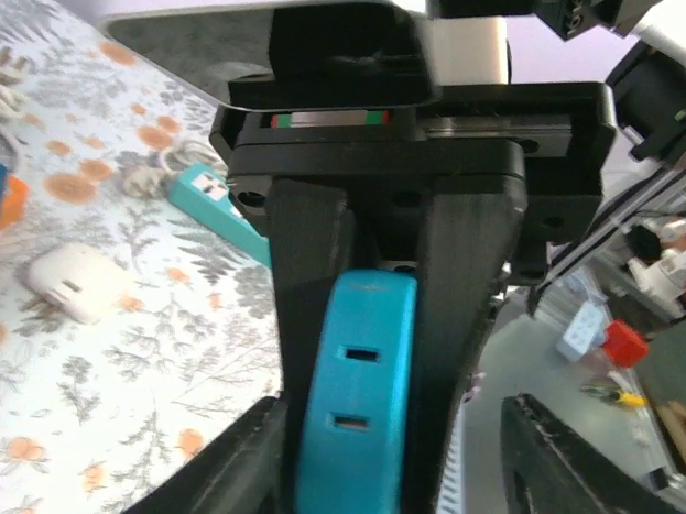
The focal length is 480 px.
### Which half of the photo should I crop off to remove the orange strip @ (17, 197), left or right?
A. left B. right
A

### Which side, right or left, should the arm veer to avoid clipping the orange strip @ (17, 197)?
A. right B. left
A

